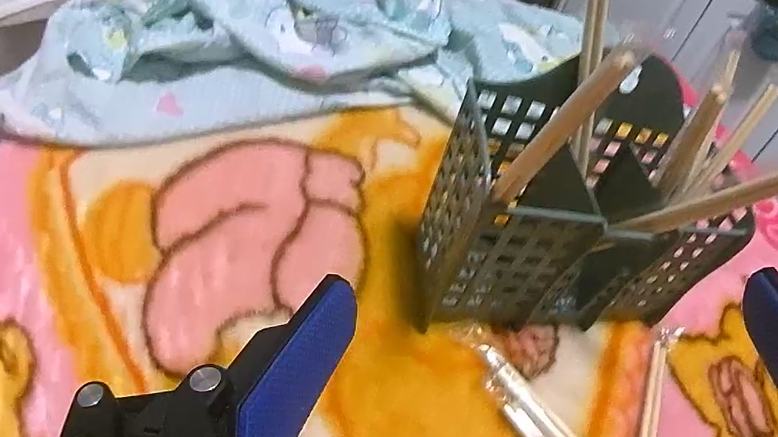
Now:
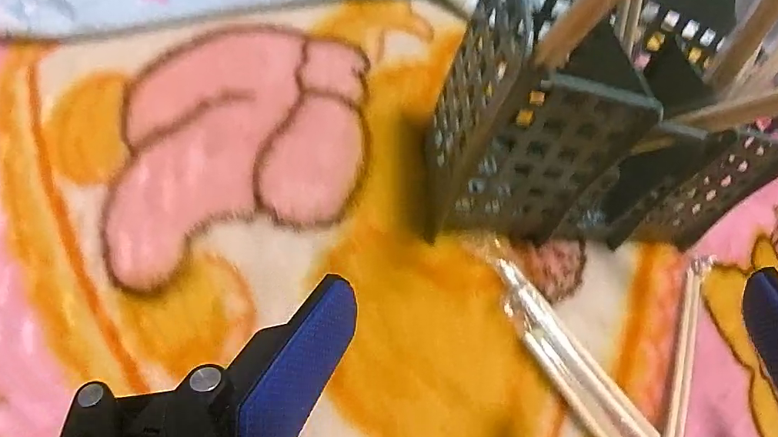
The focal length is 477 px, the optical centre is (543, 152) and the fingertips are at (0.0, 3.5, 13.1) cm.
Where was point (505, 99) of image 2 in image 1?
[474, 224]
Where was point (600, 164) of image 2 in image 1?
[561, 265]
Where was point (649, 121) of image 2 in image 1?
[598, 232]
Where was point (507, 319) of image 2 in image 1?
[489, 395]
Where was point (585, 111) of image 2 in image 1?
[541, 229]
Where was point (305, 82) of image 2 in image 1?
[309, 193]
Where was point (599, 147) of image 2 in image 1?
[557, 254]
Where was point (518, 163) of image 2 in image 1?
[491, 268]
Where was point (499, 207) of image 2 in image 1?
[479, 301]
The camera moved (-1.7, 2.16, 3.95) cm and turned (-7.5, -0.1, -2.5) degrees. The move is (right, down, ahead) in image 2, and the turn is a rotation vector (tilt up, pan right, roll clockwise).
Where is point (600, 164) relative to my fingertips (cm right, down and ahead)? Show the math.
In image 1: (561, 265)
Lens distortion: small
Corrected for the turn = (561, 265) rotated by (7.5, 0.1, 2.5) degrees = (558, 201)
Parallax in x = 558 - 600 = -42 px
Pixels from centre = 558 - 543 = 15 px
Depth = (focal length * move right - pixels from centre * move ahead) / parallax = (477 * (-1.7) - 15 * 3.95) / (-42) = (-810.9 - 59.25) / (-42) = -870.15 / (-42) = 20.7 cm
Right of the camera = (x - centre x) * depth / focal length = (600 - 543) * 20.7 / 477 = 2.5 cm
Down from the camera = (y - centre y) * depth / focal length = (164 - 152) * 20.7 / 477 = 0.5 cm
From the fingertips = (right, down, depth) - fingertips = (2.5, 0.5, 20.7) - (0.0, 3.5, 13.1) = (2.5, -3.0, 7.6) cm
Would the fingertips close on that exact spot? no
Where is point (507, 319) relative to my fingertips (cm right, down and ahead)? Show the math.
In image 1: (489, 395)
Lens distortion: too large to triangulate
Depth: about 20.9 cm
Right of the camera: about -1.6 cm
Down from the camera: about 7.7 cm
From the fingertips = (right, down, depth) - fingertips = (-1.6, 7.7, 20.9) - (0.0, 3.5, 13.1) = (-1.6, 4.2, 7.8) cm
Would the fingertips close on that exact spot? no
